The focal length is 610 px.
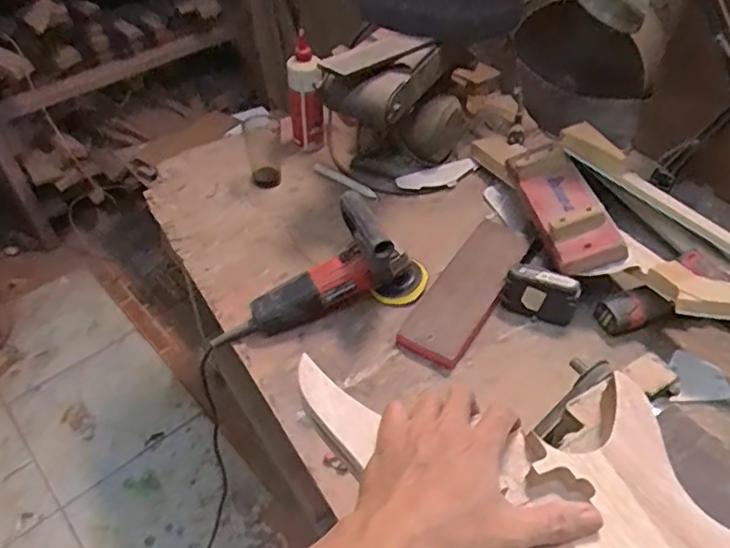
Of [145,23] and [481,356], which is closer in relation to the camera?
[481,356]

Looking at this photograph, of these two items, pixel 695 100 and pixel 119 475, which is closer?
pixel 695 100

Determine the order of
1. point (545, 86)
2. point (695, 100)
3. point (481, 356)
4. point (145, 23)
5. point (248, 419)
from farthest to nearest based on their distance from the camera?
point (145, 23), point (248, 419), point (545, 86), point (695, 100), point (481, 356)

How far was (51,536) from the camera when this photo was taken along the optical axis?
1.398 meters

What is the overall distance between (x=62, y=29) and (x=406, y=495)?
5.904ft

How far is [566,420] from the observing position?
0.526m

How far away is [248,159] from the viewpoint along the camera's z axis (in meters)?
1.158

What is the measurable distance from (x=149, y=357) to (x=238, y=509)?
0.533 metres

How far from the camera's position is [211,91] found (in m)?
2.208

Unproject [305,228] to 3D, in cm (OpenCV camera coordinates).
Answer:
(-10.5, -8.0, 106.2)

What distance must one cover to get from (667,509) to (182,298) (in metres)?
1.835

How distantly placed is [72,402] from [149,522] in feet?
1.384

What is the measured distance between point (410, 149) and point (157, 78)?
4.055 feet

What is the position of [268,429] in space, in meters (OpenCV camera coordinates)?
(-0.229, 0.371, 1.447)

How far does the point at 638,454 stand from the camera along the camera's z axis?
42.7cm

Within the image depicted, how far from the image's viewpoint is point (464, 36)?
1.081 meters

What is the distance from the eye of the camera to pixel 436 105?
3.645 feet

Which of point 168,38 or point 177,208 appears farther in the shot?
point 168,38

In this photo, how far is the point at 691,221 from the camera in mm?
963

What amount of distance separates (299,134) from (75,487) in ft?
3.336

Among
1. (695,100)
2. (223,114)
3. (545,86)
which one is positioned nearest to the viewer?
(695,100)

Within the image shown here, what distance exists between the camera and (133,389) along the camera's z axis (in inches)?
65.79

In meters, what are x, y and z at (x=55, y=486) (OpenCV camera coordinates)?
(-0.756, 0.519, 1.481)
